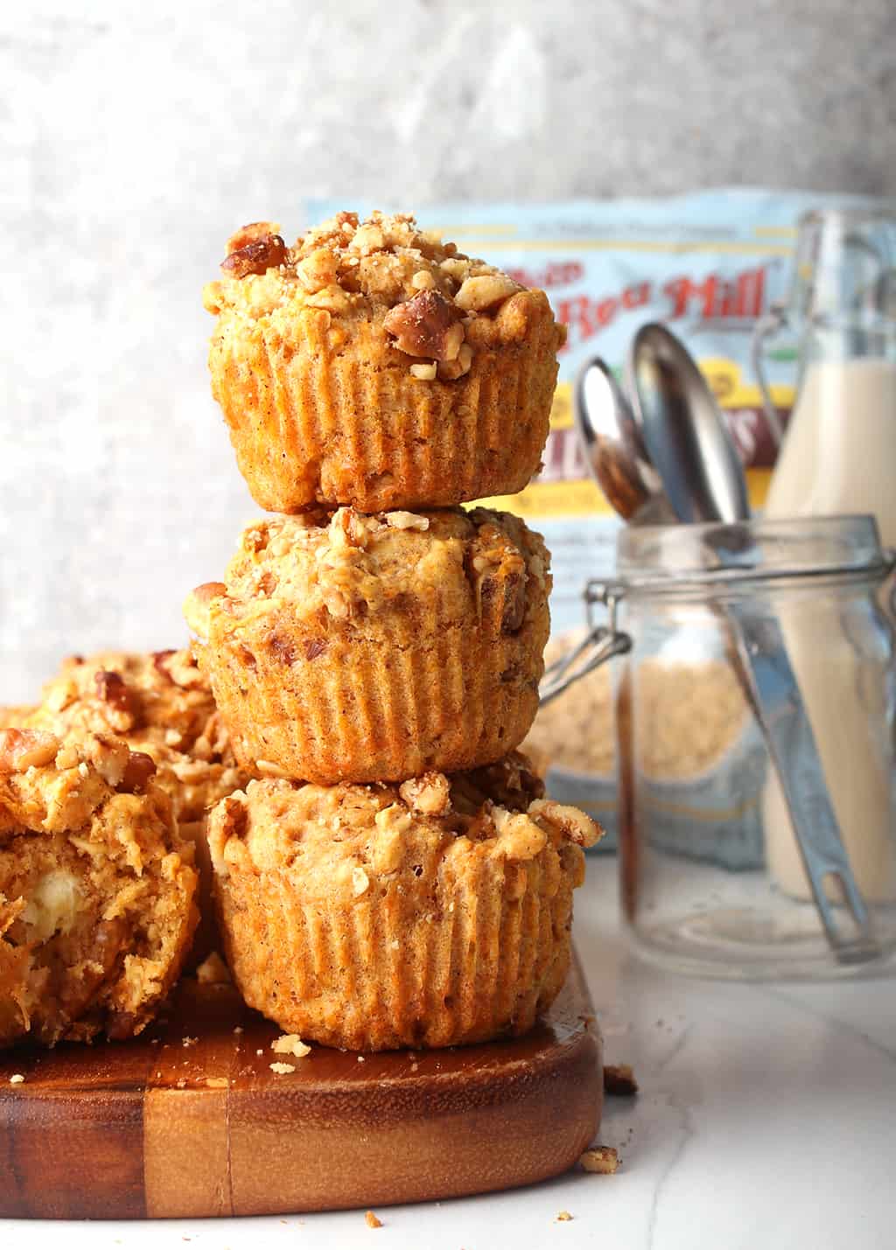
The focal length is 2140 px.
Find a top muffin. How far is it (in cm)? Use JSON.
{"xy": [379, 367], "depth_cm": 40.7}
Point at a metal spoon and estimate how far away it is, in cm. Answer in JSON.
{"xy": [744, 619], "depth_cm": 54.8}
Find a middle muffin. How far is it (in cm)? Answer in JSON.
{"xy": [375, 643], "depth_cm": 41.1}
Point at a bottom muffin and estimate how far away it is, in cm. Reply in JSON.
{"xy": [399, 906], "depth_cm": 41.2}
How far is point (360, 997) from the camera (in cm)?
41.8
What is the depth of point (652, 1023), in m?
0.50
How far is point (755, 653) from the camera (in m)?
0.55
